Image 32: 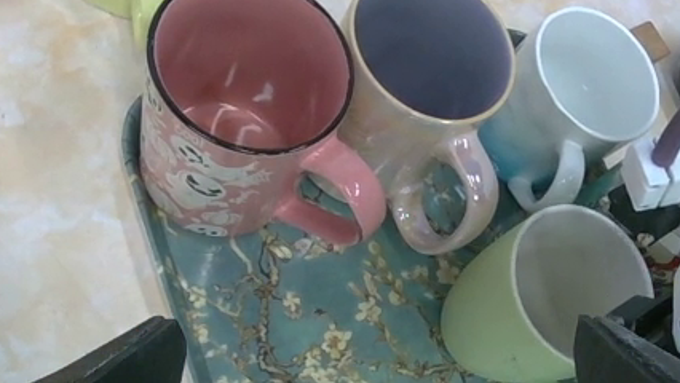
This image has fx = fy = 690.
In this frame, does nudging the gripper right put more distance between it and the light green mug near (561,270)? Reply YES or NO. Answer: NO
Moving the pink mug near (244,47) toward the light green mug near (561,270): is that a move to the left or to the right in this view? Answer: right
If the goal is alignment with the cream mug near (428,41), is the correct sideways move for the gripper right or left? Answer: right
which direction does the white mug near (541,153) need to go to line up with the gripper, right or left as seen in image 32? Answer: left
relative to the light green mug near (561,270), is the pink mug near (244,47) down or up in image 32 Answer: up
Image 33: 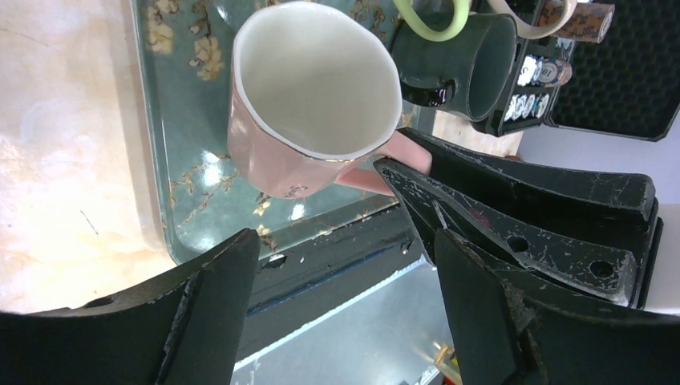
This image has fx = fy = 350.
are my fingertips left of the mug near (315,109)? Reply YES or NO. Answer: NO
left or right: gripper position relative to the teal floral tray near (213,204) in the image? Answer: right
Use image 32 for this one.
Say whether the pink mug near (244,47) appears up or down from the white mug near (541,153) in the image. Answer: up
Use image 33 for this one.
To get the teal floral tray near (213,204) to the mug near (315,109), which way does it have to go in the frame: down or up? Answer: up
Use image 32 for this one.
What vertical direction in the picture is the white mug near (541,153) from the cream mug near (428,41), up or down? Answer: down
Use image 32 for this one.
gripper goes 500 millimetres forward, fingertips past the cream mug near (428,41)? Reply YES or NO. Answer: YES
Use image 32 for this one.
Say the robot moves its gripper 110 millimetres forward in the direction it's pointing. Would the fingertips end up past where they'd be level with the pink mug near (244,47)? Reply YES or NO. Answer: NO
